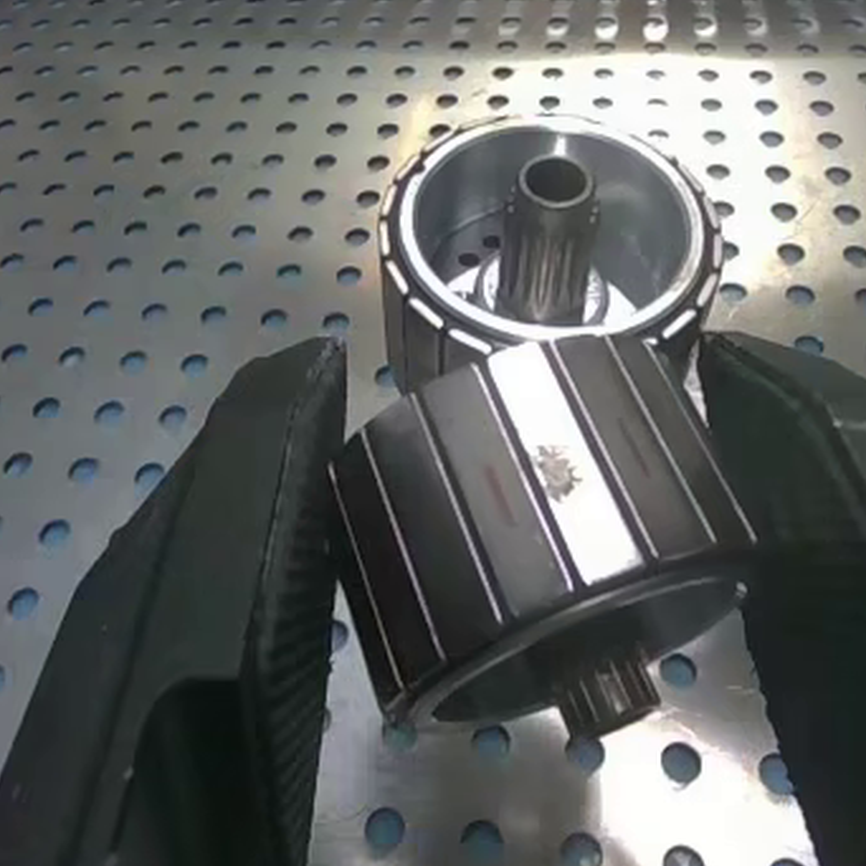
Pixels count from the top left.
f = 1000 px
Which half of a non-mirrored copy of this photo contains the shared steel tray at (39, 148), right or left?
left

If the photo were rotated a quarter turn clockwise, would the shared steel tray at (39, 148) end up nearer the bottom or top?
top

